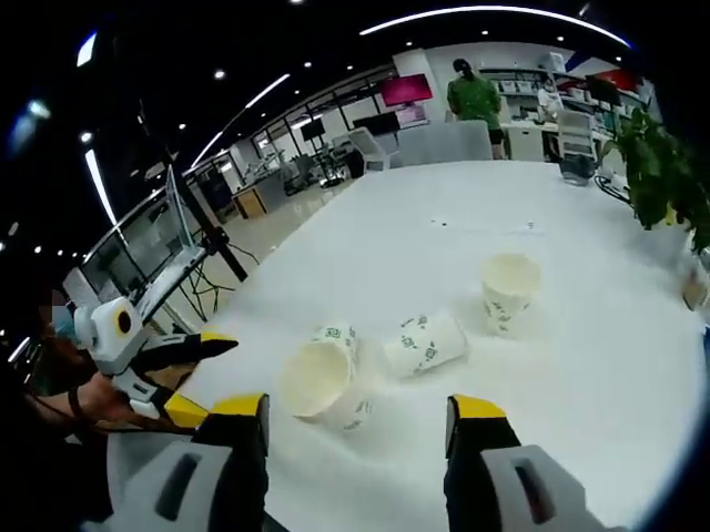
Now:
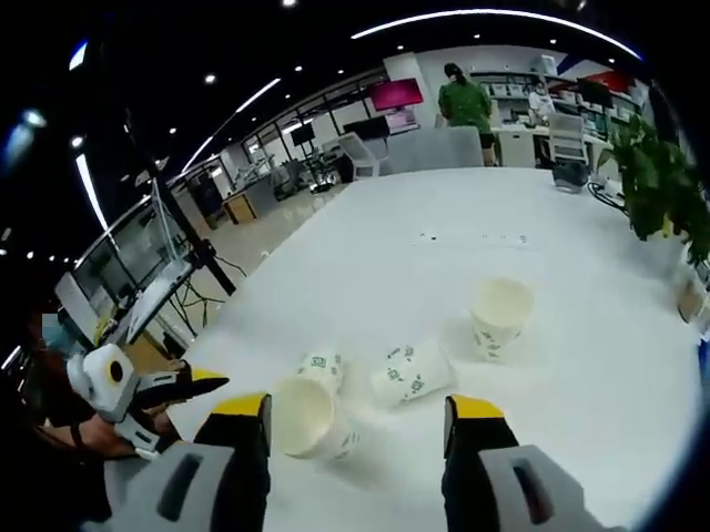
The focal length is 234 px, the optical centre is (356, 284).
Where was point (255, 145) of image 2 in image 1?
[265, 140]
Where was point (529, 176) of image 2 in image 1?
[537, 169]
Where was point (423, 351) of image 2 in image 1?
[436, 321]
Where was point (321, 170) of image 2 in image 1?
[331, 165]
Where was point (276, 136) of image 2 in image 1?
[286, 132]
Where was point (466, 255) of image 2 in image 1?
[475, 239]
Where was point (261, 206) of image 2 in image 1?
[270, 201]
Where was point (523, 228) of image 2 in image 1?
[530, 216]
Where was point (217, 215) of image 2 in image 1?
[227, 210]
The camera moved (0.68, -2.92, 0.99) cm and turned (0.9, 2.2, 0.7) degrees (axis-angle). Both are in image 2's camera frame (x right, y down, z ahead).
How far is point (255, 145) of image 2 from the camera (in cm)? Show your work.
Same point in image 1: (265, 140)
Lens distortion: too large to triangulate
Depth ~ 492.4 cm
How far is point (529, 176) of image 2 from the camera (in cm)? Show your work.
Same point in image 1: (537, 169)
Lens distortion: too large to triangulate
Depth ~ 60.8 cm
